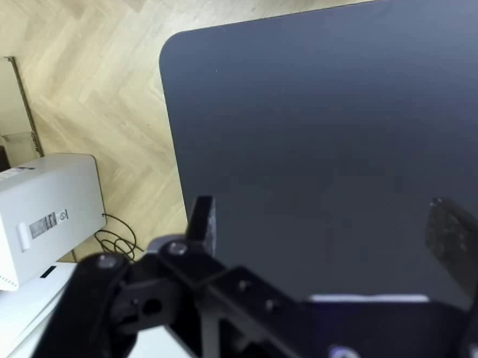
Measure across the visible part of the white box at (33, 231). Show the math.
True size: about 38.6 cm
Opposite edges: (10, 168), (47, 269)
Size in pixels = sqrt((47 - 10)^2 + (269 - 168)^2) = 108 px
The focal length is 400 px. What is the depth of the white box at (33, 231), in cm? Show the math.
Depth = focal length * true size / size in pixels = 400 * 38.6 / 108 = 143.0 cm
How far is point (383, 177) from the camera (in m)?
0.638
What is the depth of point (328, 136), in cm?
64.3
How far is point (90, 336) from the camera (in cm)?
8.2
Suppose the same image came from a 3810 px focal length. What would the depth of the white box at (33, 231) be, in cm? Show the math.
Depth = focal length * true size / size in pixels = 3810 * 38.6 / 108 = 1361.7 cm
